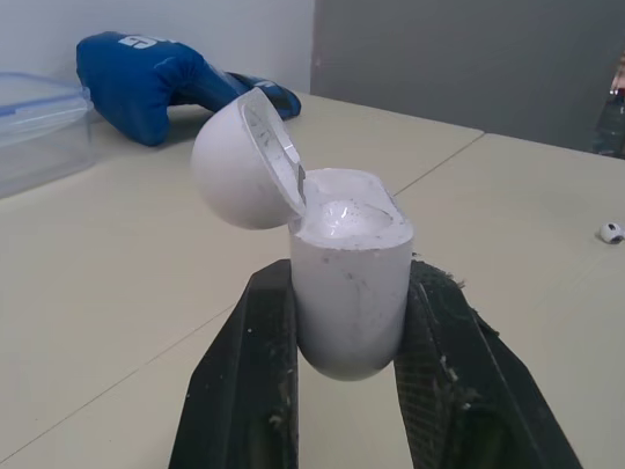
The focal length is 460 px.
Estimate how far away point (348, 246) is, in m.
0.069
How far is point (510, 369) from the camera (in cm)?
6.5
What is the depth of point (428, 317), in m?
0.070
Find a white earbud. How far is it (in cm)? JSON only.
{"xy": [612, 234], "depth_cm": 38.5}
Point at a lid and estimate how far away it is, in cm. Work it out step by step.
Pixel: (248, 171)
Edge pixels: (219, 112), (276, 226)
Size in the image = √((276 - 219)² + (226 - 112)²) = 127 px
Real size ≈ 2.1 cm
Depth = focal length × real size / size in the image = 460 × 2.1 / 127 = 7.6 cm
